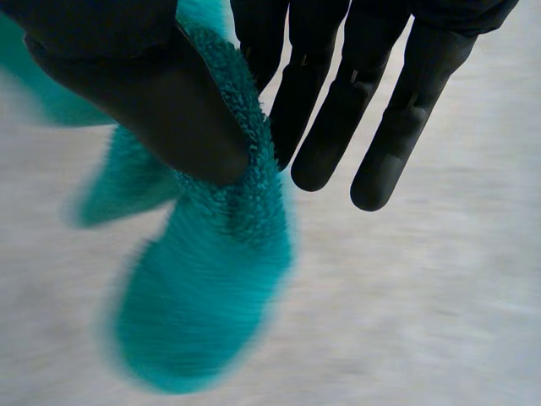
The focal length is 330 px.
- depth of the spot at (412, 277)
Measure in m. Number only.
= 0.672
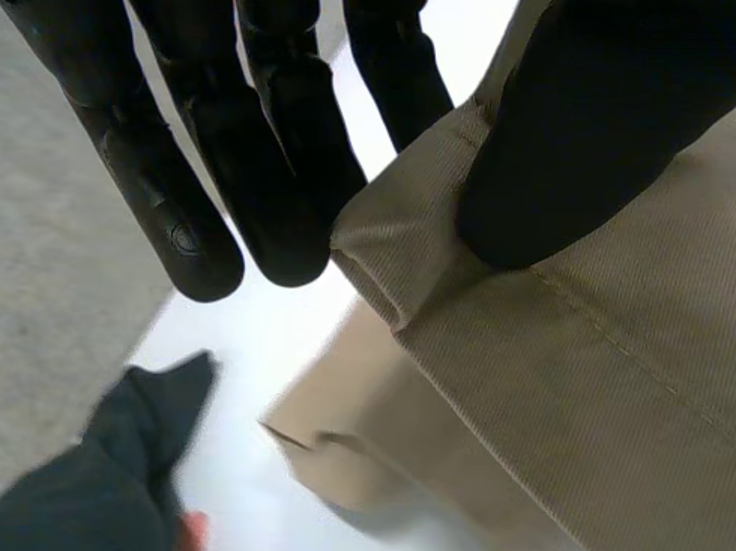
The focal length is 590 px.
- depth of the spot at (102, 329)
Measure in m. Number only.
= 0.613
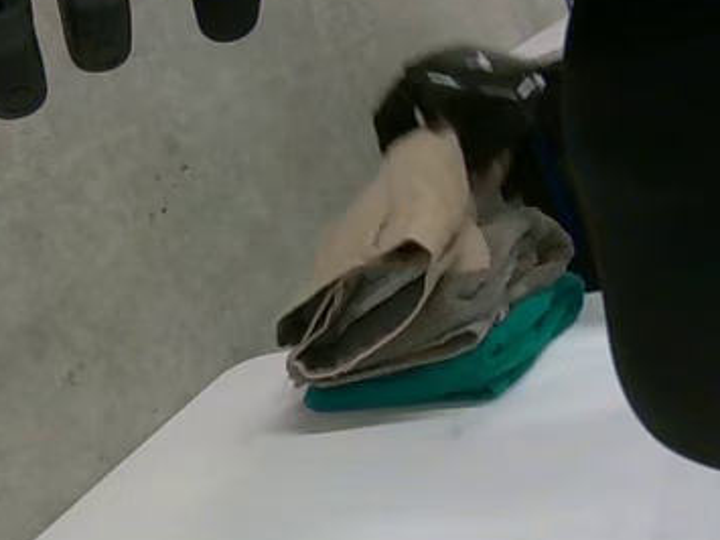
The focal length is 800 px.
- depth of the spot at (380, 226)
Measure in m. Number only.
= 0.647
